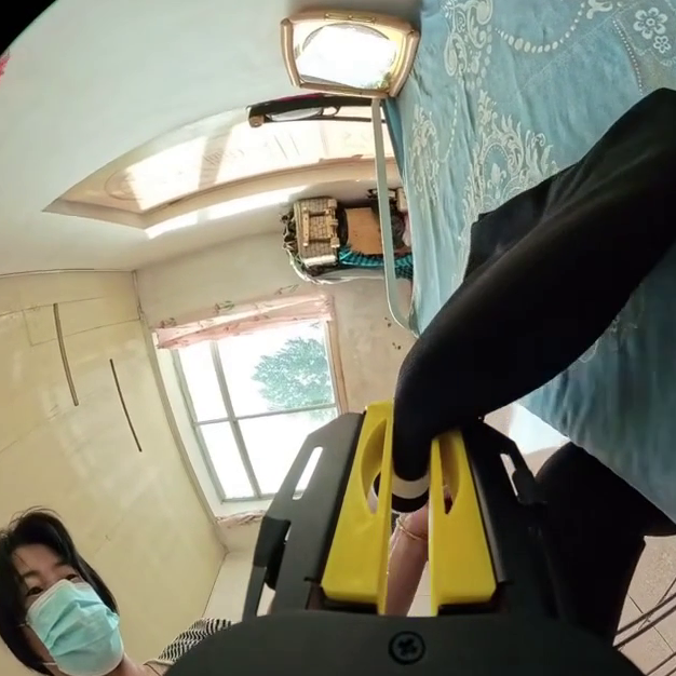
How far back from the lens is pixel x=239, y=254? Tell me briefly. -> 4.12 metres from the camera.
Would you say pixel x=276, y=190 lies more than 2 metres from where the camera is? (Y/N) -> Y
Tell me the distance from the viewpoint to pixel x=154, y=463. Answer in a sentence. -> Its depth is about 3.96 metres.
what is distance of pixel x=376, y=238 to the camera
Tell me briefly. -> Approximately 3.13 metres.
